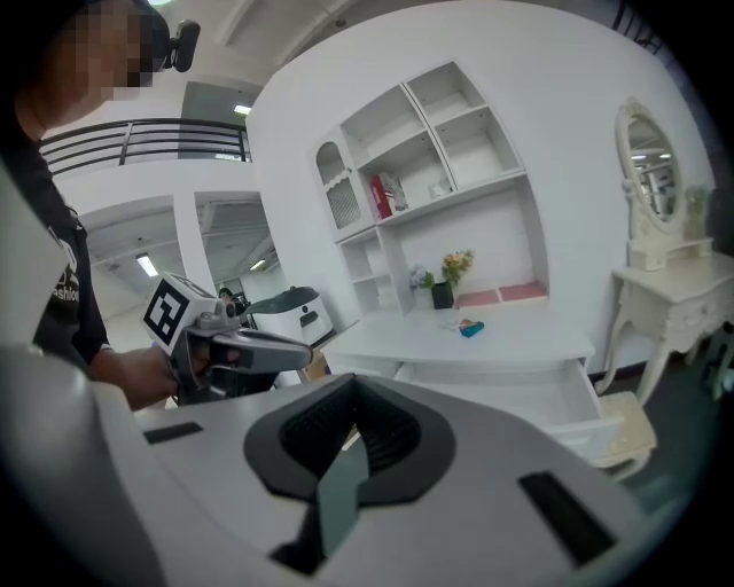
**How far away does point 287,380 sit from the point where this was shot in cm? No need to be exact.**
108

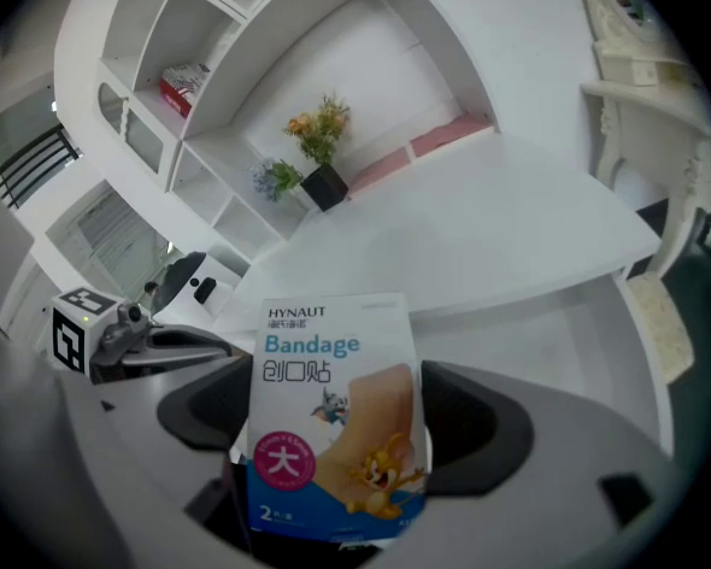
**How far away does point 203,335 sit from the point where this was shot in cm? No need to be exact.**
16

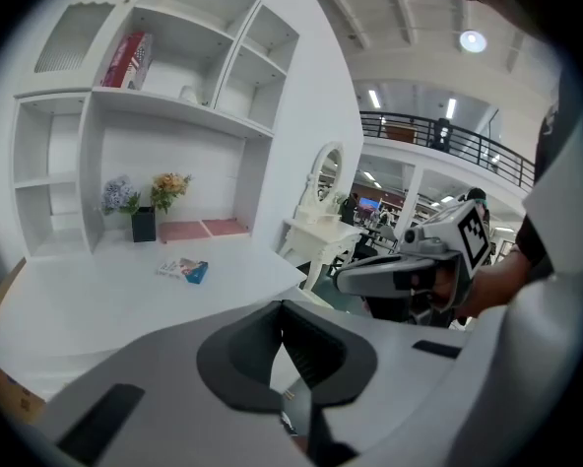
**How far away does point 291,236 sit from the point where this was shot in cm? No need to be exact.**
131

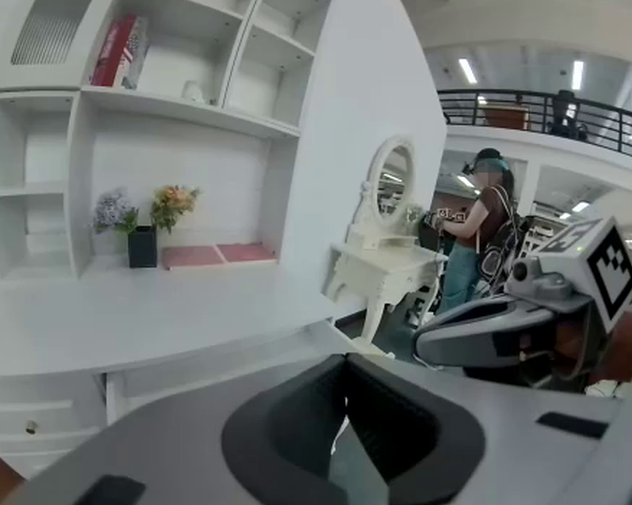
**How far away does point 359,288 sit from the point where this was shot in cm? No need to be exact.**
127

